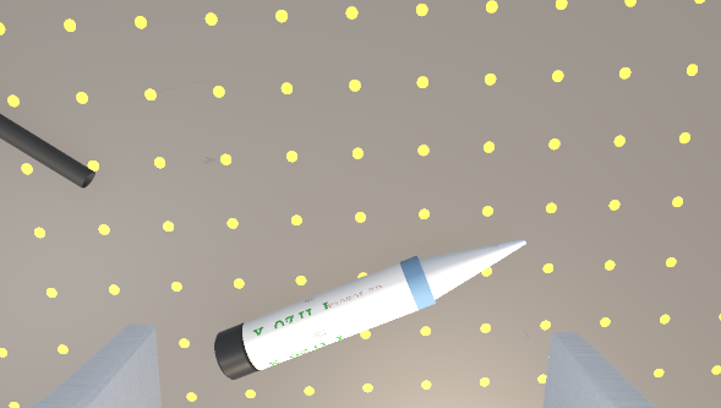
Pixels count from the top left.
<question>How far from the spot at pixel [288, 362] is the spot at pixel [310, 241] (centimeters)?</question>
<answer>4</answer>
<question>The marker located at [349, 309] is how far from the camera (centimeters)?</question>
<answer>15</answer>
<question>Quick check: how far is the spot at pixel [107, 208] from the marker located at [349, 309] (centimeters)?</question>
<answer>8</answer>
<question>What's the camera depth reading for the spot at pixel [683, 119] (centimeters)?</question>
<answer>15</answer>
<question>What depth would a depth sensor at the camera report for the spot at pixel [219, 288] (centimeters)?</question>
<answer>16</answer>
<question>From where this photo was taken, how far away is the spot at pixel [288, 362] (centimeters)?</question>
<answer>17</answer>
